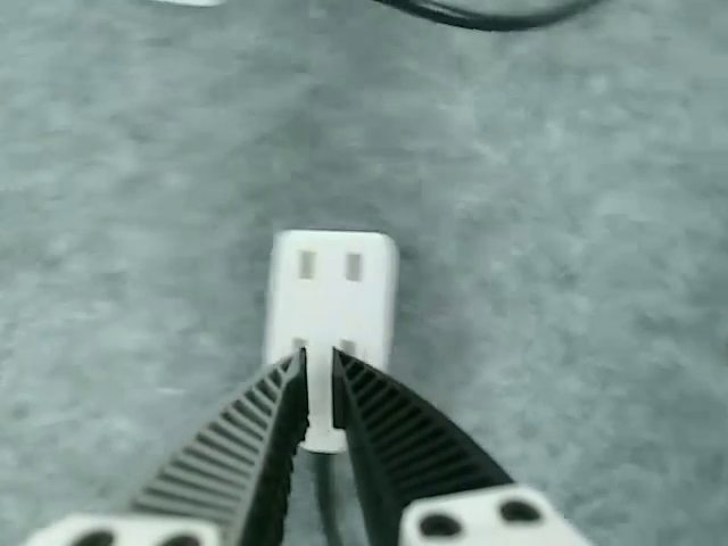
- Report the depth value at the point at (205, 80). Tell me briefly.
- I'd estimate 146 millimeters.
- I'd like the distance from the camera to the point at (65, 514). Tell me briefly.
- It's 139 millimeters away.
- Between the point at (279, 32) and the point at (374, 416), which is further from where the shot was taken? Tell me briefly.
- The point at (279, 32) is more distant.
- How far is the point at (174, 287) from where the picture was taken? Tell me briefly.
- Approximately 144 millimeters.
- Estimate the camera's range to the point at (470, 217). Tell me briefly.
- Around 155 millimeters.
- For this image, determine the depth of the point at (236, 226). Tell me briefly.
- It's about 146 millimeters away.
